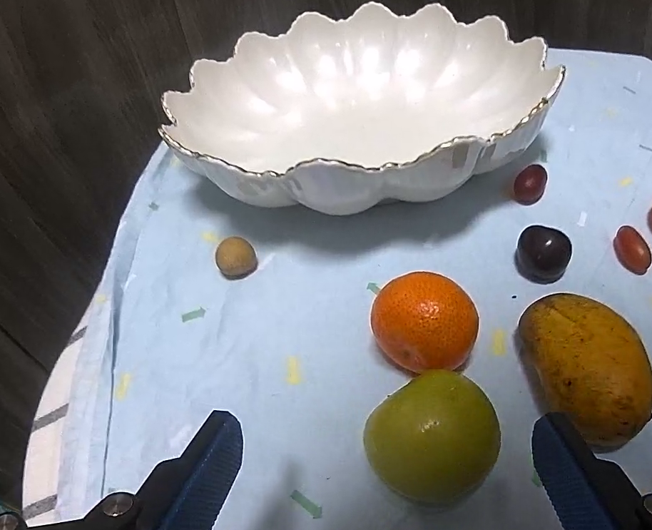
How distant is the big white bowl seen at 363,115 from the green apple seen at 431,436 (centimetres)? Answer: Roughly 29.3 centimetres.
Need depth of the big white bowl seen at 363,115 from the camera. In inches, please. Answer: Roughly 14.0 inches from the viewpoint.
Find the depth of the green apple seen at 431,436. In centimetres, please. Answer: The depth is 12.5 centimetres.
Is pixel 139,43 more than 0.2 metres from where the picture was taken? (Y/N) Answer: Y
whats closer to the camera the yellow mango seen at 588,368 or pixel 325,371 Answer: the yellow mango seen at 588,368
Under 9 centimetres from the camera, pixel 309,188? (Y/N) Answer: N
